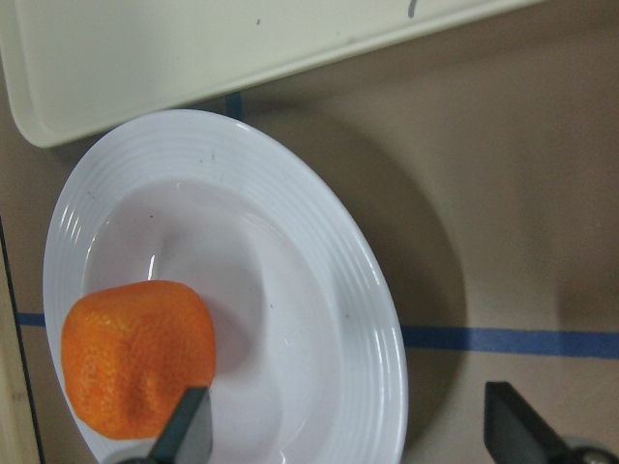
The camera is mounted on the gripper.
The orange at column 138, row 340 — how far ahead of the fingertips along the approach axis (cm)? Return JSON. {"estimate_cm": 2.9}
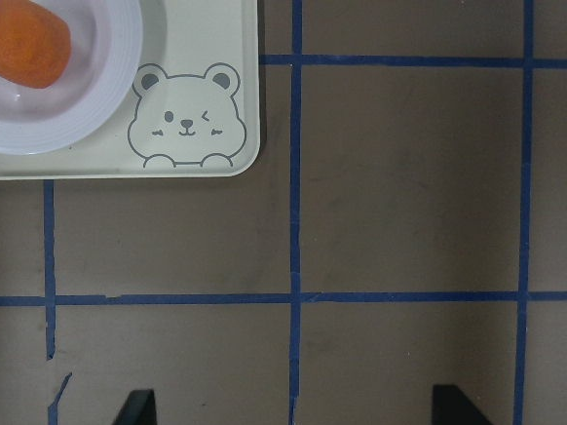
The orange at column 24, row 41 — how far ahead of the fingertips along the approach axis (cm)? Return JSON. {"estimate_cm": 25.6}
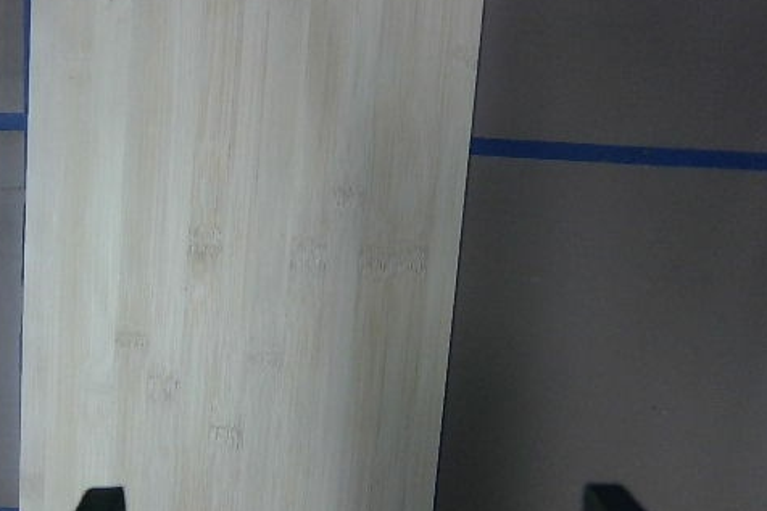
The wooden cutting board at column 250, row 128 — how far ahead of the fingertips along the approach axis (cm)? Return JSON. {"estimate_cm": 26.0}
